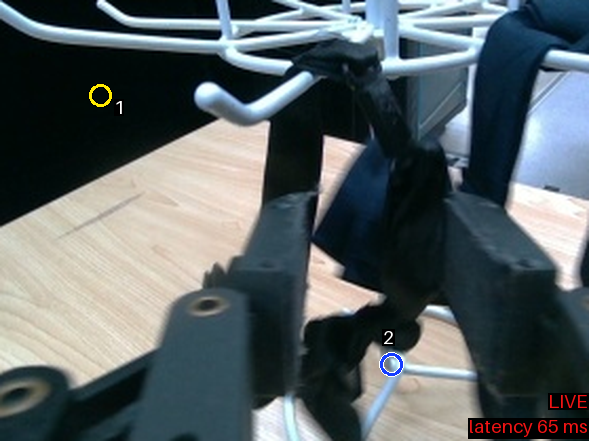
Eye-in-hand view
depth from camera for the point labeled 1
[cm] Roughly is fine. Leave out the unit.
109
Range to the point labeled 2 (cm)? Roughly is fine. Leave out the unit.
24
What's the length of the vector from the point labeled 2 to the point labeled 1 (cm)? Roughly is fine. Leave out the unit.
105
